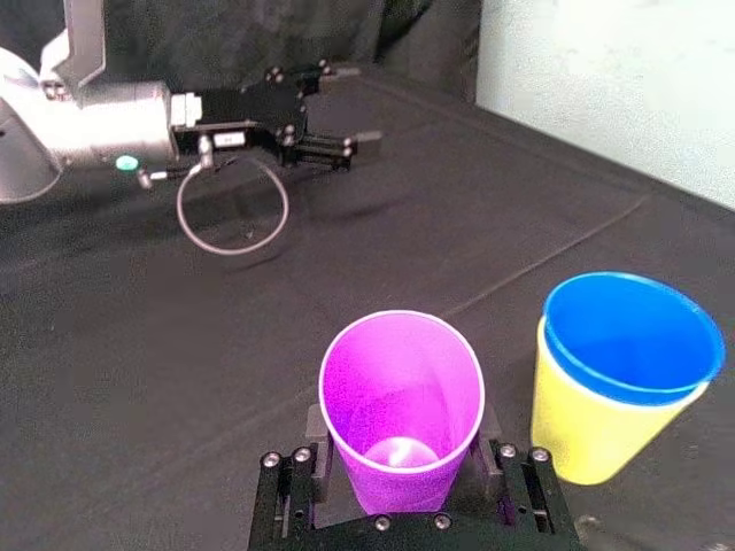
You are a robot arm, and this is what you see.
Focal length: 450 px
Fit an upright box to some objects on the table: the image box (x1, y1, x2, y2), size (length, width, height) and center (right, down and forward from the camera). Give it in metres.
- yellow cup: [532, 272, 725, 484], [0.064, 0.063, 0.095], [0.107, 0.055, 0.207] m

